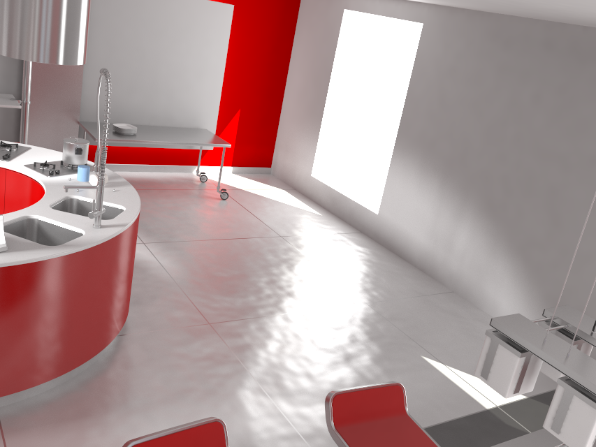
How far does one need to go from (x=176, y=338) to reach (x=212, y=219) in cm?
249

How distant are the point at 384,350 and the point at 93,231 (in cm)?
235

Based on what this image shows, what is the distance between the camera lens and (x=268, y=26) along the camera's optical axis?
26.3 ft

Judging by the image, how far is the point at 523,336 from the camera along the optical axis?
1383 mm

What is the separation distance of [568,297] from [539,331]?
3970 mm

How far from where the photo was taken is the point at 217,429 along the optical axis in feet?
7.54

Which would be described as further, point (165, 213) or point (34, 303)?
point (165, 213)

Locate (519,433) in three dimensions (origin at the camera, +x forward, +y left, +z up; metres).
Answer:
(4.05, -1.44, -1.36)

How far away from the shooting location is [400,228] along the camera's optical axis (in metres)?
6.65

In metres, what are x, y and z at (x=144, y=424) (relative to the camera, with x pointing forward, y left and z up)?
(3.47, 0.85, -1.11)

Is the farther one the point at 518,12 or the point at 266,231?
the point at 266,231

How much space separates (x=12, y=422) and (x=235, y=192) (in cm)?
475

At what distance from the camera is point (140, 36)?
692 centimetres

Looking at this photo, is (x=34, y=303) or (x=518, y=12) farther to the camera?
(x=518, y=12)

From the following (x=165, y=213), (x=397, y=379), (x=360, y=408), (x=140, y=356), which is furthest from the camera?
(x=165, y=213)

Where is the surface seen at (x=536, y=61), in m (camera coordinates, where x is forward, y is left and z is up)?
(5.19, -2.02, 1.37)

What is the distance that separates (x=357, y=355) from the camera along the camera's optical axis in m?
4.58

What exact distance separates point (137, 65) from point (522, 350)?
644 cm

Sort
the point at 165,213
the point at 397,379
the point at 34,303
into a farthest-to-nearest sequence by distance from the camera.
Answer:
the point at 165,213 > the point at 397,379 > the point at 34,303

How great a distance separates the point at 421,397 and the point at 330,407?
1.85 metres

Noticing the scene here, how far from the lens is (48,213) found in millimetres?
3752

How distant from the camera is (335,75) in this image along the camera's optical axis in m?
7.65

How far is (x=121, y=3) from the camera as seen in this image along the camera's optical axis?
6.68m
